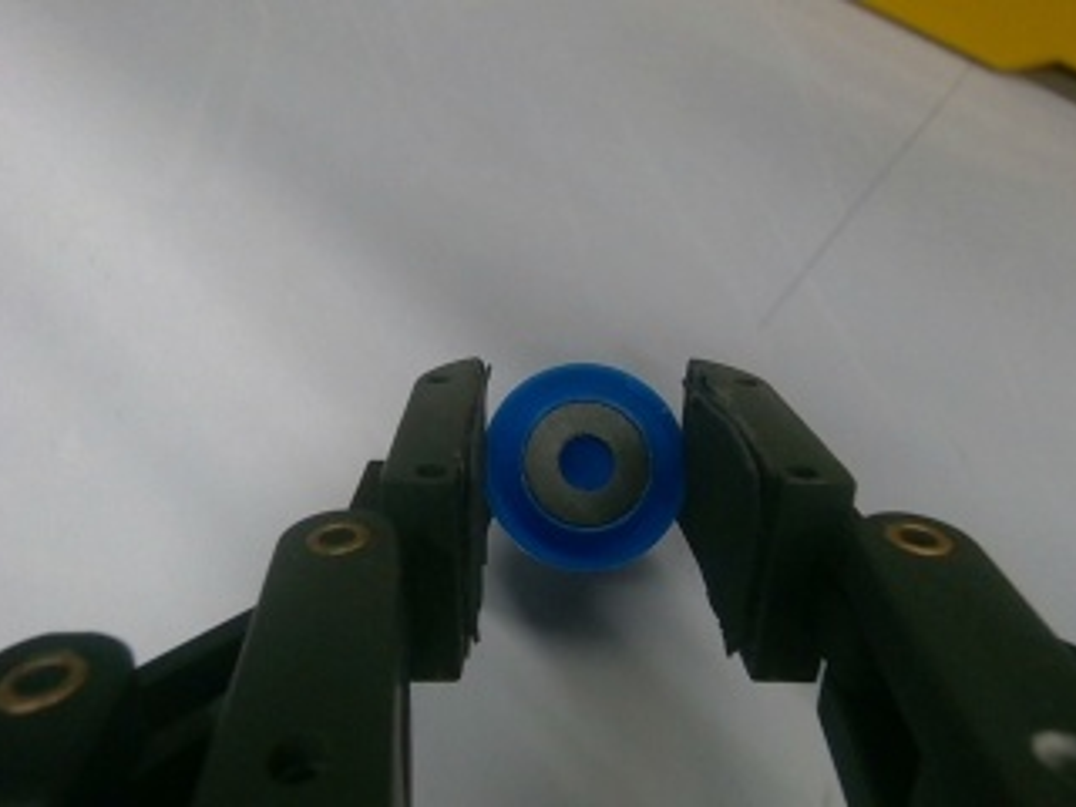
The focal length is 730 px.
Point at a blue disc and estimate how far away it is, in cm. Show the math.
Position in the image: (583, 432)
Edge pixels: (586, 364), (586, 569)
Size in the image = 569 - 364 = 205 px
Physical size ~ 2.5 cm
Depth = focal length * physical size / size in the image = 730 * 2.5 / 205 = 8.9 cm
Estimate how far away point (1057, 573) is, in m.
0.121
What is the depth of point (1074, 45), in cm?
15.7
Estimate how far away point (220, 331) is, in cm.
13.6
